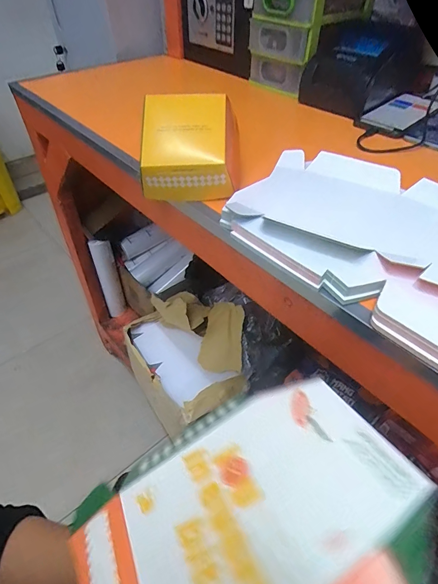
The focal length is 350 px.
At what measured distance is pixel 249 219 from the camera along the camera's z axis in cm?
34.5

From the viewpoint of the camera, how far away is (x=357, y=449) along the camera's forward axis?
0.194m

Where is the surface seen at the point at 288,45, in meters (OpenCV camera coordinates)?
(0.124, -0.436, 0.621)

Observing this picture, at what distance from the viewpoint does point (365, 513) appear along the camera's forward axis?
16.4 centimetres

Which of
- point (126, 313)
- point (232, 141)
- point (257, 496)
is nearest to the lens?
point (257, 496)

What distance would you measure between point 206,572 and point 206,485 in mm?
41

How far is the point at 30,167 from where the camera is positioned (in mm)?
2362

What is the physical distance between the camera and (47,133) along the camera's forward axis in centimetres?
67.6

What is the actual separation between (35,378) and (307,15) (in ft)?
4.452

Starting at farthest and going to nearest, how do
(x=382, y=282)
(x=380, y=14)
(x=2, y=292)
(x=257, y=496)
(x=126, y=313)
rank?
(x=2, y=292) → (x=126, y=313) → (x=380, y=14) → (x=382, y=282) → (x=257, y=496)

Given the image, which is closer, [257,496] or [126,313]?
[257,496]

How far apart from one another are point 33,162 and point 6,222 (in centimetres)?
52.5

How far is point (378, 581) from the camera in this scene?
0.143 meters

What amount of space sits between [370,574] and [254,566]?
0.165ft

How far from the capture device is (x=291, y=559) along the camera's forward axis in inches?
6.21

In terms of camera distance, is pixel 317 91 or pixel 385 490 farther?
pixel 317 91

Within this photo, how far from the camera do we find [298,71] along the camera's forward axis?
0.637 meters

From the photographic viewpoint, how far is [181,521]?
19.2cm

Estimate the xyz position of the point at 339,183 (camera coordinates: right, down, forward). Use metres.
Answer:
(0.137, -0.123, 0.397)

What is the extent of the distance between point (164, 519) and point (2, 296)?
1857 millimetres

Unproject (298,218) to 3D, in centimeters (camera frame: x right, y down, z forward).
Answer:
(8.6, -8.0, 38.0)

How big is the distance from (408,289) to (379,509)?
6.77 inches

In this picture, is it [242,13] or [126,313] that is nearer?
[242,13]
